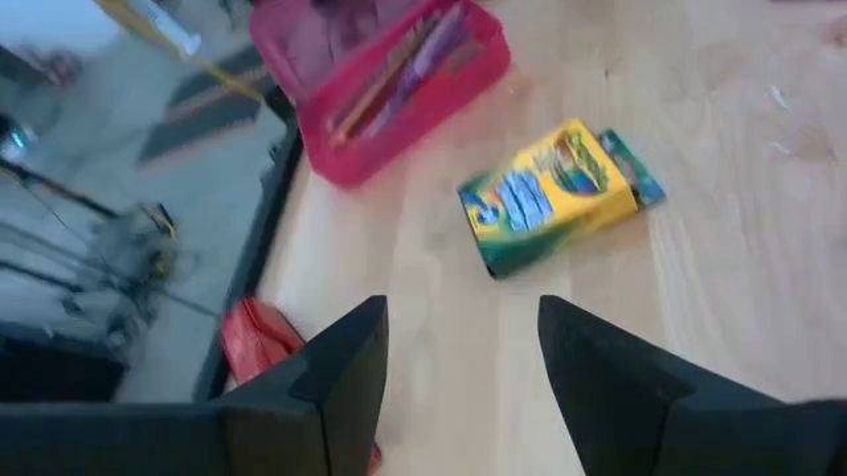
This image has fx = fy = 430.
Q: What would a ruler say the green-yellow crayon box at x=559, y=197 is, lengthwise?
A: Approx. 11.5 cm.
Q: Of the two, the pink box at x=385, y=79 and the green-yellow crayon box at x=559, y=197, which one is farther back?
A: The pink box.
